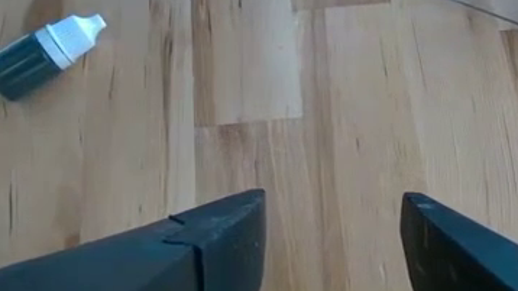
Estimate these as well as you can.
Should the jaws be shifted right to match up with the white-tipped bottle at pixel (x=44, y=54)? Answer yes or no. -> No.
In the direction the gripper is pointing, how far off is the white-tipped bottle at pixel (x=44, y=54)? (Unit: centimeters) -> 8.5
